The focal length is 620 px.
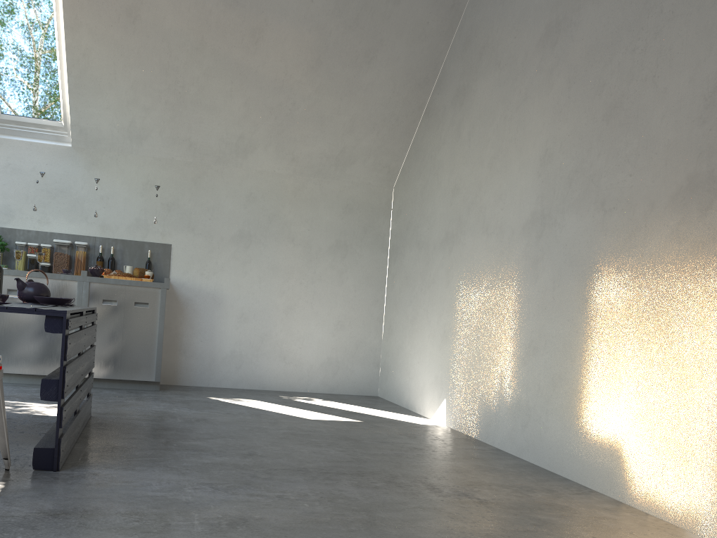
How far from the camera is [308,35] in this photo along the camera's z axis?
575cm

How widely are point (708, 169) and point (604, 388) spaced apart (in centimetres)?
126

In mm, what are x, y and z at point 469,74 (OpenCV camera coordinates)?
(960, -1671, 5653)

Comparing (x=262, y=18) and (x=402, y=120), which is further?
(x=402, y=120)

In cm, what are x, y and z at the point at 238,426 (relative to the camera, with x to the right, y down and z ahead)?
(-89, 116, 439)

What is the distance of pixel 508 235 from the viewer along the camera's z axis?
478cm

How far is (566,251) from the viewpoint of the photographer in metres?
4.11

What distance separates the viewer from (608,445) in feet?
11.7

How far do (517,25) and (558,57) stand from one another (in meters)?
0.70

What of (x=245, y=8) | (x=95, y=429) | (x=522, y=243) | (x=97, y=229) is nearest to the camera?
(x=95, y=429)

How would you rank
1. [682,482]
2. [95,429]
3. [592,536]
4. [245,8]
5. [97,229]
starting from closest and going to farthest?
[592,536] → [682,482] → [95,429] → [245,8] → [97,229]

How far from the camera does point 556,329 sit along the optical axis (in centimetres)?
412

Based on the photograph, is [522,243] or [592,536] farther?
[522,243]

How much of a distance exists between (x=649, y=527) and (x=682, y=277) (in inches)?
47.8

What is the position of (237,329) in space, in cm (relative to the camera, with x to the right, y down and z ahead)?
(-130, 64, 648)

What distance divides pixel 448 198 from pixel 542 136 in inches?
54.1

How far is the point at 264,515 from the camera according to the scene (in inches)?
99.2

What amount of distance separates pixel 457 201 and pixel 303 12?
83.7 inches

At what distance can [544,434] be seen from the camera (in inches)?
161

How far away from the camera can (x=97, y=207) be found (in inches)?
240

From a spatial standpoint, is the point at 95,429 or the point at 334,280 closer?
the point at 95,429

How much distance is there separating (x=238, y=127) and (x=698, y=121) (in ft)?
13.7

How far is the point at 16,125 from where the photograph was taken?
233 inches
